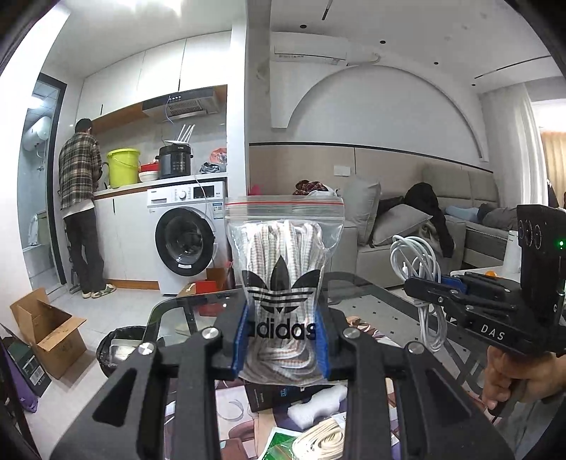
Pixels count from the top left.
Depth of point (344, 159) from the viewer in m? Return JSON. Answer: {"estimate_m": 1.98}
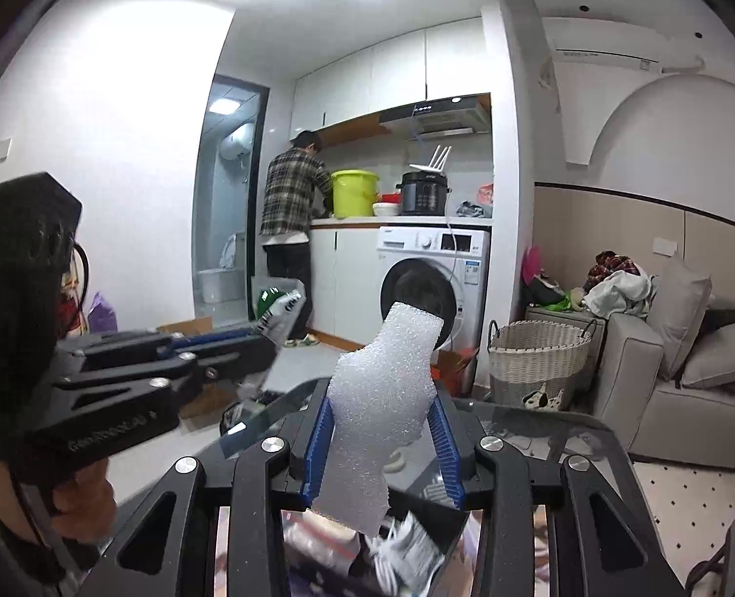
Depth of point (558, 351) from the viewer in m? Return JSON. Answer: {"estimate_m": 0.93}
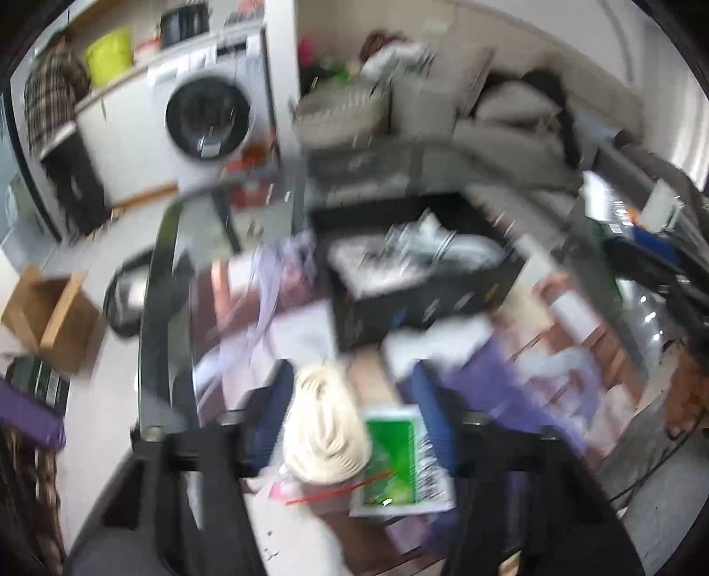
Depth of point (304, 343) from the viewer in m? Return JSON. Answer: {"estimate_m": 0.25}
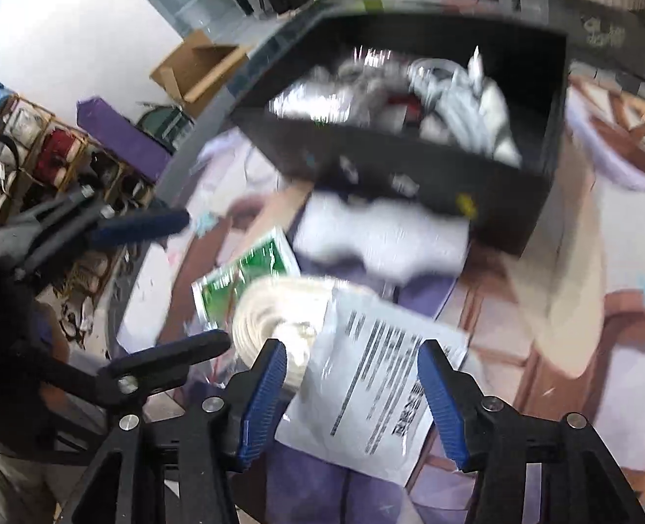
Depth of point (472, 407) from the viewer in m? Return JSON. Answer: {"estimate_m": 0.07}
